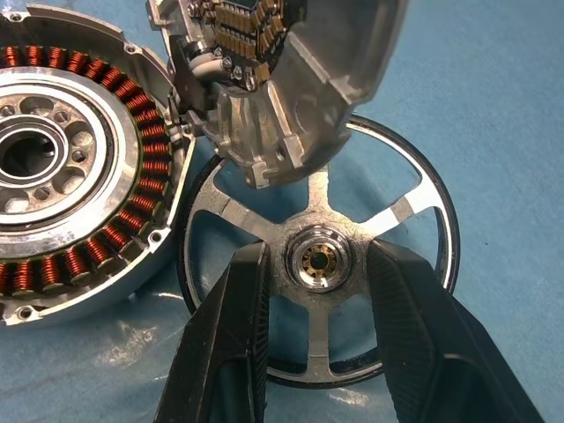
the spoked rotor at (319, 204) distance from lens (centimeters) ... 10
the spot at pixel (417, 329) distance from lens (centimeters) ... 6
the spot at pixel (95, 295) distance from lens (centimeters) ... 9
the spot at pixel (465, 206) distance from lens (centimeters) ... 16
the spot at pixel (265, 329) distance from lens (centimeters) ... 8
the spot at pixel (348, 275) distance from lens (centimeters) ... 10
